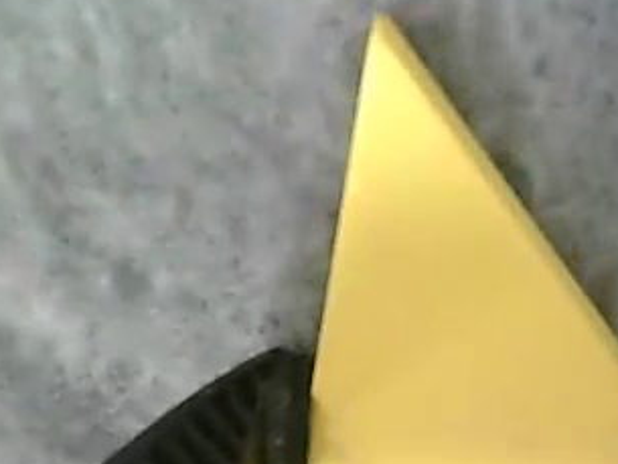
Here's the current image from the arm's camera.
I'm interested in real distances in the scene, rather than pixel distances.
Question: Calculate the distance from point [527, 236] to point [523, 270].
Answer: 0.004 m

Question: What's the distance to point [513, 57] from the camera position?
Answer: 0.095 m

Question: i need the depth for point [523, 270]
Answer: 0.099 m

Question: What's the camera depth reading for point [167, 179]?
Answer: 0.105 m

